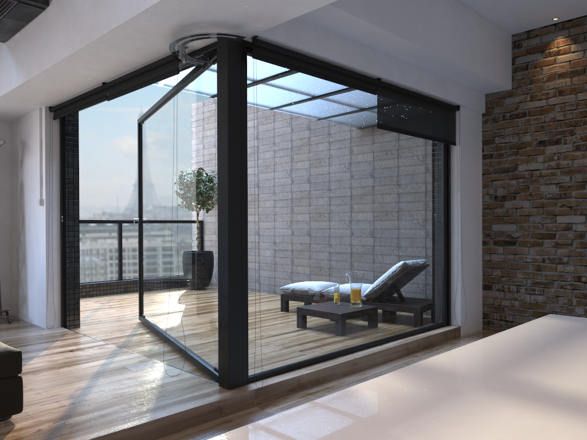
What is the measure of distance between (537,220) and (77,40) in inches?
160

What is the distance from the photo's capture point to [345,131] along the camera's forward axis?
147 inches

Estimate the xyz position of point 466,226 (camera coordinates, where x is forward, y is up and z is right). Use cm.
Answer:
(482, 2, 164)

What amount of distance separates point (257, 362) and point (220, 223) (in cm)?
89

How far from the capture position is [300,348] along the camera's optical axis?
11.2ft

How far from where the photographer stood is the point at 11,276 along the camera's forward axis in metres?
5.37

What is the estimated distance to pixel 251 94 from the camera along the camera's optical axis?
10.2 ft

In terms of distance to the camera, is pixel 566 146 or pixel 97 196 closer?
pixel 566 146

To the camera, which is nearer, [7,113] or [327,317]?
[327,317]

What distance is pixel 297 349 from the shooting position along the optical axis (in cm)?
339

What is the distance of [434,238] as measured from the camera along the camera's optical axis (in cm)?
465

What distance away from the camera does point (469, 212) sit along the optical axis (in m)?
4.85

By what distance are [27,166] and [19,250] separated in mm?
879

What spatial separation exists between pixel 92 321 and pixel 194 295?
86.0 inches

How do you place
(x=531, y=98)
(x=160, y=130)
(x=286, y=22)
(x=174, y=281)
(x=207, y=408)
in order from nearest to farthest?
1. (x=207, y=408)
2. (x=286, y=22)
3. (x=174, y=281)
4. (x=160, y=130)
5. (x=531, y=98)

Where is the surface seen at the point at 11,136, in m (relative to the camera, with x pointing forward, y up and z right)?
(5.35, 0.96, -2.97)

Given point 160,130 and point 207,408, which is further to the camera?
point 160,130

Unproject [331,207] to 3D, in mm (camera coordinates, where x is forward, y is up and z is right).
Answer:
(3626, 144, 268)

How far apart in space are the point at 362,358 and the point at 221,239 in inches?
56.8

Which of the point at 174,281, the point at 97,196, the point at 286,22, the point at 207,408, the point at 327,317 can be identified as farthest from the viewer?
the point at 97,196

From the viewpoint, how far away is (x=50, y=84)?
13.0 ft

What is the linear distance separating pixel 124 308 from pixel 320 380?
11.4 feet

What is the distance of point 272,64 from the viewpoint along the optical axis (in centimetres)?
322
